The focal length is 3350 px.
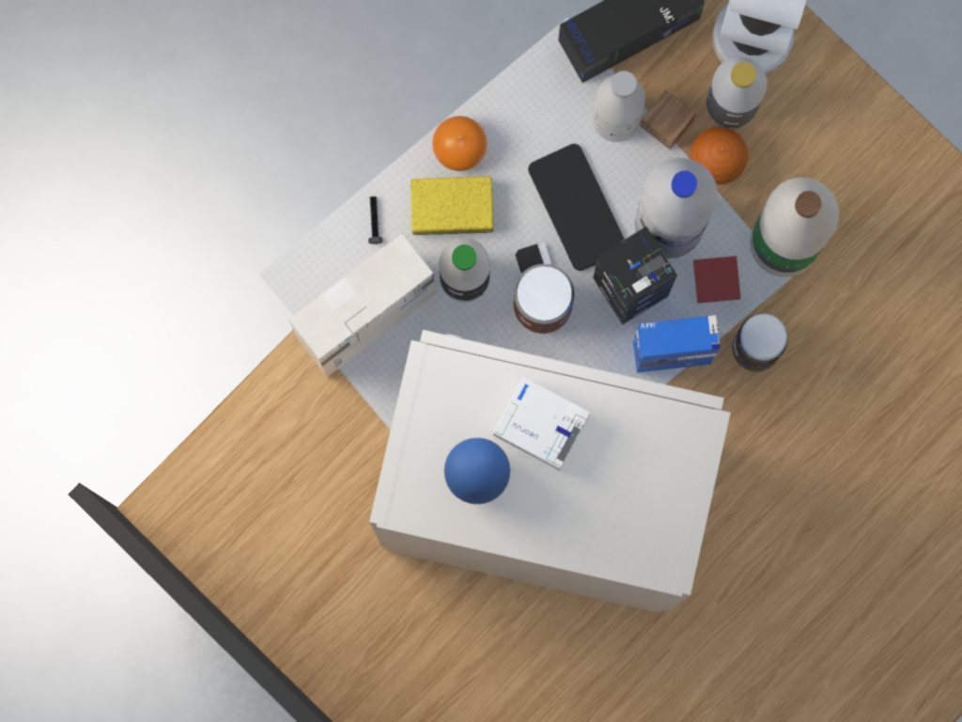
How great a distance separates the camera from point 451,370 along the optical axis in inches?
146.87

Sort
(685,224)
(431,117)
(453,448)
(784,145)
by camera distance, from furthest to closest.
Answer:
(431,117), (784,145), (685,224), (453,448)

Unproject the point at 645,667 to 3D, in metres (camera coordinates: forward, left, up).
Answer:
(4.168, -0.205, -0.381)

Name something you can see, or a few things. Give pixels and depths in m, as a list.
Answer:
- phone (575, 205): 4.225 m
- jar (759, 342): 4.091 m

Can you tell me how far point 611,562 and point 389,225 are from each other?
0.70 metres

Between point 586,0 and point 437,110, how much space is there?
0.28 m

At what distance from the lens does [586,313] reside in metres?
4.22

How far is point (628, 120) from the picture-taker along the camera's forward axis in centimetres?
410.5

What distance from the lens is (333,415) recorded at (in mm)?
4204

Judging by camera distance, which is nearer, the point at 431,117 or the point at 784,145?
the point at 784,145

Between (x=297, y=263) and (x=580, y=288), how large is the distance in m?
0.36

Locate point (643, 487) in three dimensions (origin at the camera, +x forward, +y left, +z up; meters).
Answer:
(3.716, -0.180, -0.140)

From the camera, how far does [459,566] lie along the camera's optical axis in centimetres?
416.1

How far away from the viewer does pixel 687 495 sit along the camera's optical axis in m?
3.71

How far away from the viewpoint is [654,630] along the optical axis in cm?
417.4

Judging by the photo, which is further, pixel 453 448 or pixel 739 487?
pixel 739 487

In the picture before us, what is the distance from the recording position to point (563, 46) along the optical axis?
4.24 m

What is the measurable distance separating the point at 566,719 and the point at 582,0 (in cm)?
136.8
